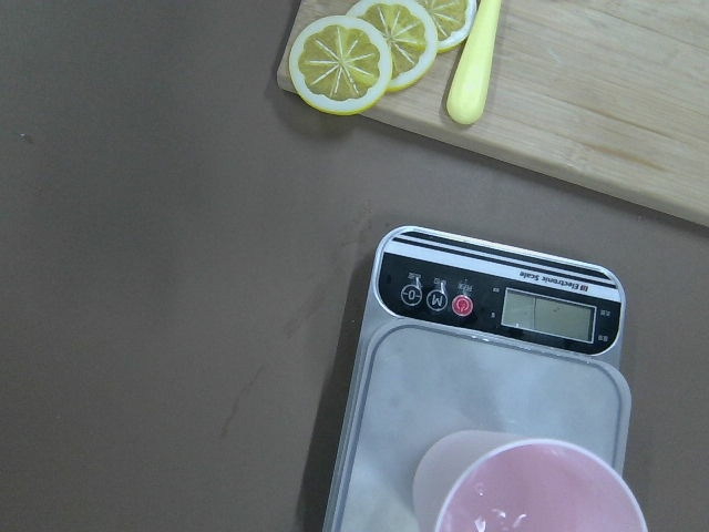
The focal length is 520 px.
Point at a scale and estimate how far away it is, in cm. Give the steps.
Location: (485, 335)
Edges: (352, 375), (627, 428)
Apparent size = sqrt((627 - 352)^2 + (428 - 375)^2) = 280 px
Real size ≈ 14.7 cm
Depth = focal length * real size / apparent size = 520 * 14.7 / 280 = 27.3 cm
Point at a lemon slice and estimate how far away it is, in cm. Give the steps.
Location: (340, 55)
Edges: (289, 65), (391, 65)
Apparent size = 391 - 289 = 102 px
Real size ≈ 5.7 cm
Depth = focal length * real size / apparent size = 520 * 5.7 / 102 = 29.1 cm
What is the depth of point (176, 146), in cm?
29.7
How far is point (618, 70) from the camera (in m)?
0.33
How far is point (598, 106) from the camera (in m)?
0.32
